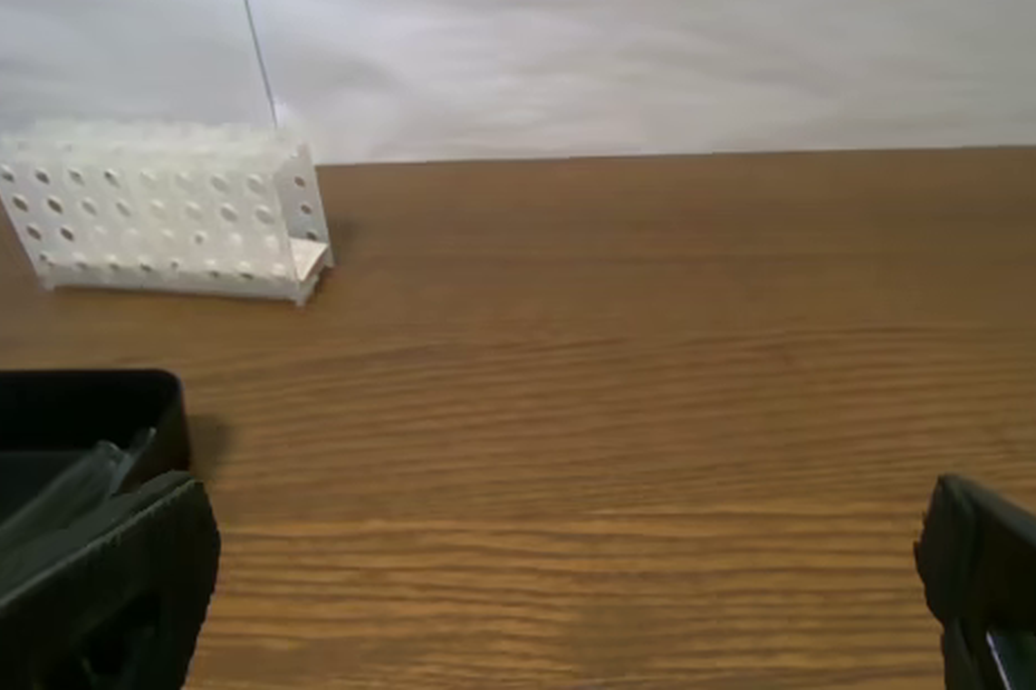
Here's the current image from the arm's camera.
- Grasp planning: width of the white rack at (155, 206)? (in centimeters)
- Approximately 10.5cm.
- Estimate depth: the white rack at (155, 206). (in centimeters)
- Approximately 43.4cm.
